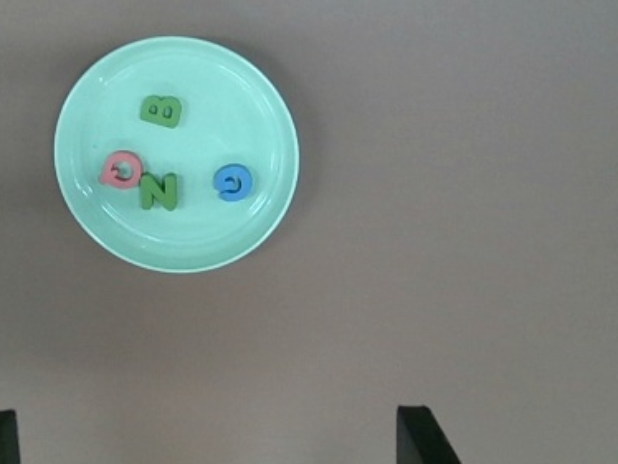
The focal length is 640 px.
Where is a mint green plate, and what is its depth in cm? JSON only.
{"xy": [233, 116], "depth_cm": 52.8}
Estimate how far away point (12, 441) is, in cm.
14.7
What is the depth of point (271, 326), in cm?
59.0
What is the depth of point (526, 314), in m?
0.582
